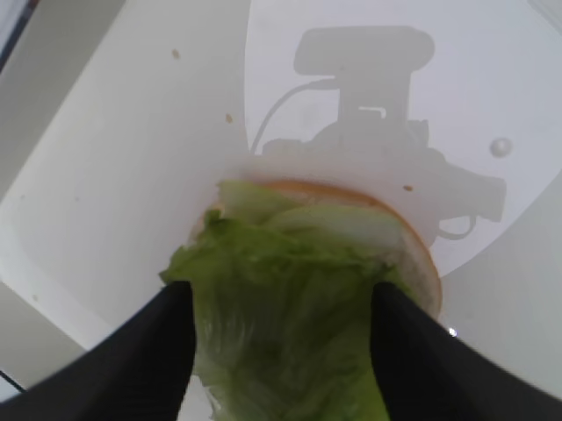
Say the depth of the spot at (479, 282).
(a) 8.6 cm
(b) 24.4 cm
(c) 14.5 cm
(c) 14.5 cm
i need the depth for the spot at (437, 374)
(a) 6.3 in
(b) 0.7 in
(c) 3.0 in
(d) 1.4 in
(c) 3.0 in
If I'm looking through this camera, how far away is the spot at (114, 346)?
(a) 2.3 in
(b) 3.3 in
(b) 3.3 in
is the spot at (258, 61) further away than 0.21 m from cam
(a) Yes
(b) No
(b) No
